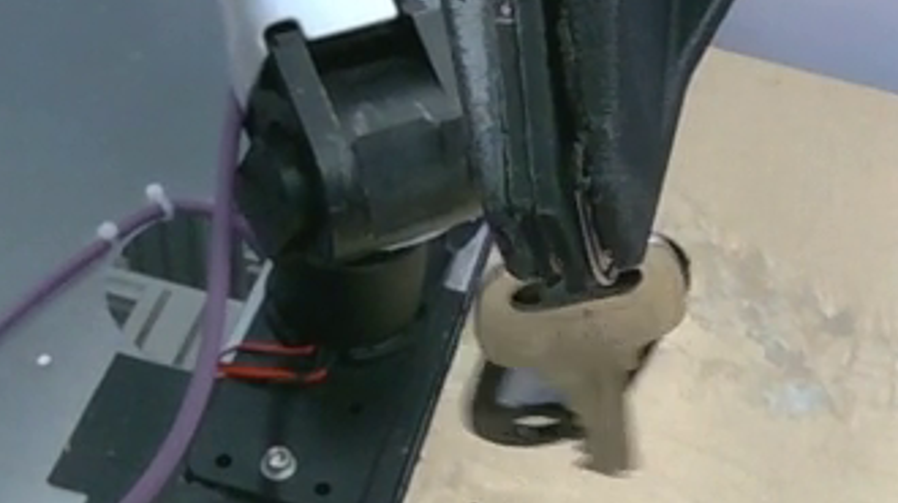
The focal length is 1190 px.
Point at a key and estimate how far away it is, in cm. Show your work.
Position in the image: (572, 341)
Edges: (478, 308), (638, 362)
Size in pixels = √((638 - 478)² + (362 - 308)²) = 169 px
Actual size ≈ 2.0 cm
Depth = focal length × actual size / size in pixels = 1190 × 2.0 / 169 = 14.1 cm
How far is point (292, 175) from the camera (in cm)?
38.7
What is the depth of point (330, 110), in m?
0.378
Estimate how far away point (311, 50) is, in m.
0.380
